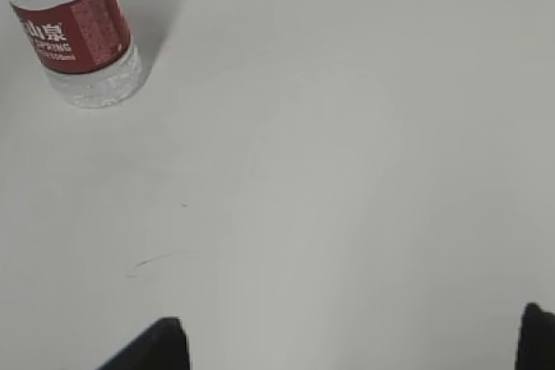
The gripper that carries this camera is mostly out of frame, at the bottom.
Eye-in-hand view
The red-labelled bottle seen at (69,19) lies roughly 34 centimeters from the fingertips.
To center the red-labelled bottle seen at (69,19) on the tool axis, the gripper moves 16 centimeters left and 3 centimeters up.
